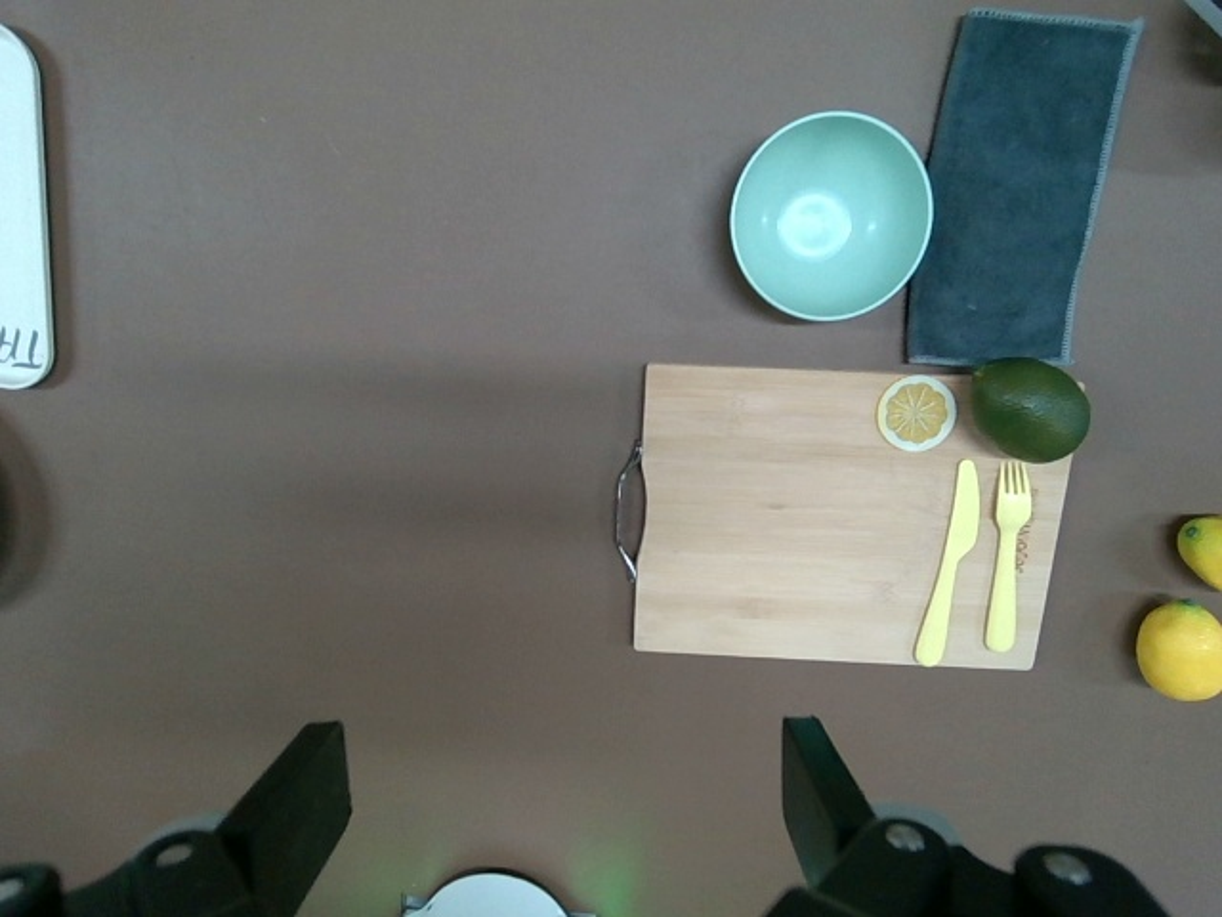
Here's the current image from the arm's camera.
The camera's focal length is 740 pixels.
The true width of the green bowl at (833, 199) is 13.5 centimeters.
